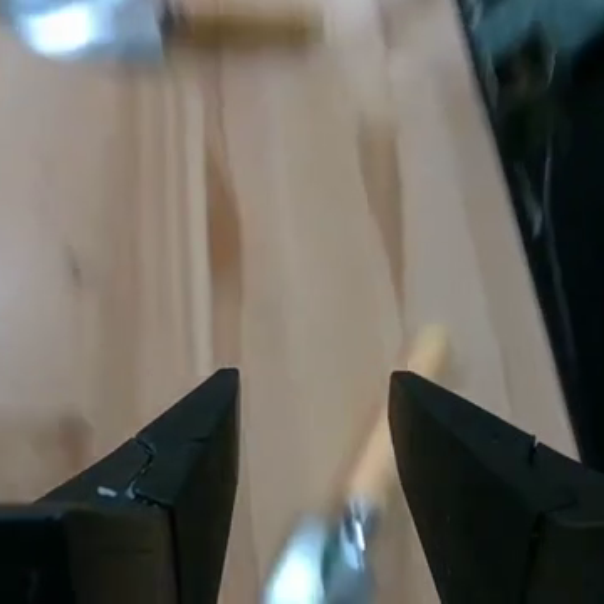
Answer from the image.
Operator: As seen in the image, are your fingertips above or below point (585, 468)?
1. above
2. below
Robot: 1.
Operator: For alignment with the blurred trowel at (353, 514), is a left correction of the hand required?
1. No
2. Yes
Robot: 1.
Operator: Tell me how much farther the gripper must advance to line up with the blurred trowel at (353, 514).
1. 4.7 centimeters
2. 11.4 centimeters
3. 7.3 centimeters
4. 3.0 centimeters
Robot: 3.
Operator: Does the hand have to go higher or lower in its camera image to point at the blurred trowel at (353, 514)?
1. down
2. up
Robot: 1.
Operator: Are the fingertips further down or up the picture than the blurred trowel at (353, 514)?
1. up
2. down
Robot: 1.
